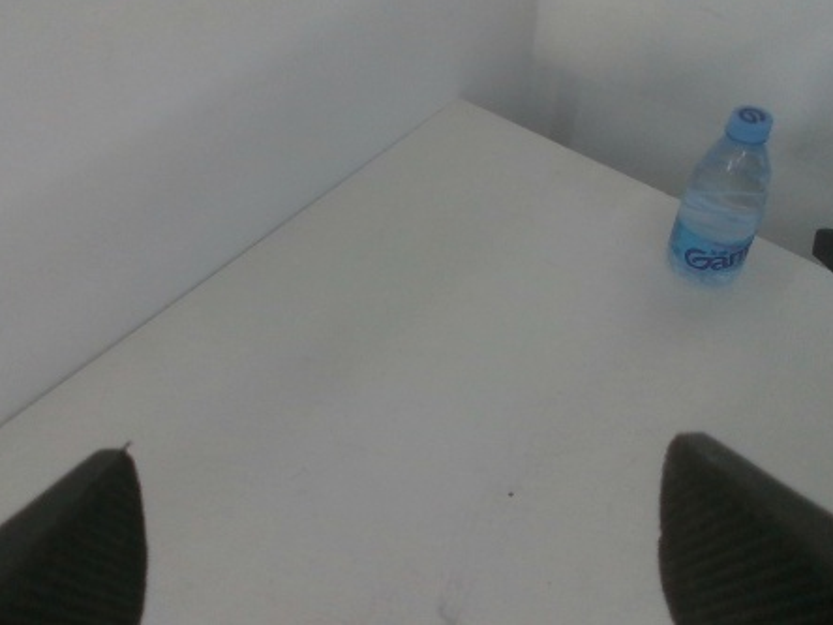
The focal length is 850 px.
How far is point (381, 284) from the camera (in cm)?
77.5
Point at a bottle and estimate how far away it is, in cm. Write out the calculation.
Location: (723, 201)
Edges: (693, 278), (761, 109)
Apparent span = sqrt((761 - 693)^2 + (278 - 109)^2) = 182 px
Physical span ≈ 15.5 cm
Depth = focal length * physical span / apparent span = 850 * 15.5 / 182 = 72.4 cm
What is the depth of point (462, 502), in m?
0.624
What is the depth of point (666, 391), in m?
0.680
